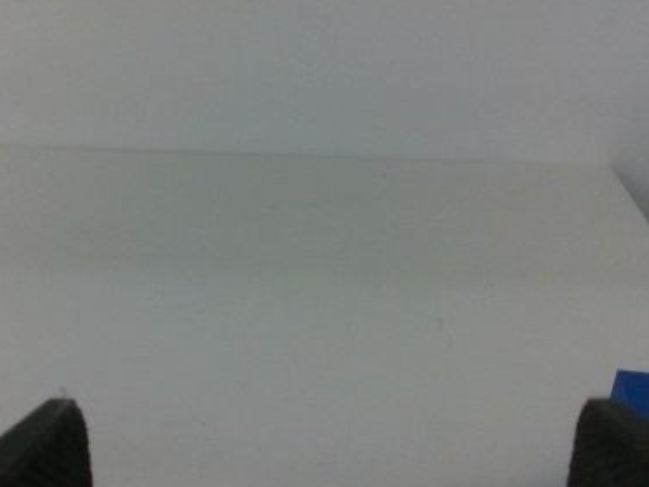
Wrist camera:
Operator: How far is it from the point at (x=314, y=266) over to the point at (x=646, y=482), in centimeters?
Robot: 40.0 centimeters
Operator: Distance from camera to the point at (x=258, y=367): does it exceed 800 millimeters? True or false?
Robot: false
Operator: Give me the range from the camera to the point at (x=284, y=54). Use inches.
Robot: 23.8 inches
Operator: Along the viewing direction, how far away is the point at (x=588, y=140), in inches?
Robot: 25.0 inches
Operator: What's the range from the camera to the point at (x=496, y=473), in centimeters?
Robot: 35.2 centimeters
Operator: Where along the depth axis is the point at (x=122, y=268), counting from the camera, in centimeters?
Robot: 48.1 centimeters
